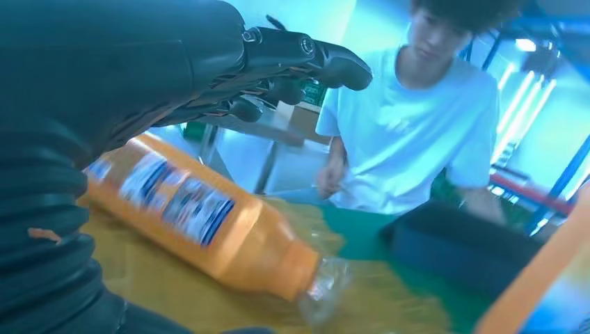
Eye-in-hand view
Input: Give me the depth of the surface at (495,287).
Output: 33.3 cm from the camera.
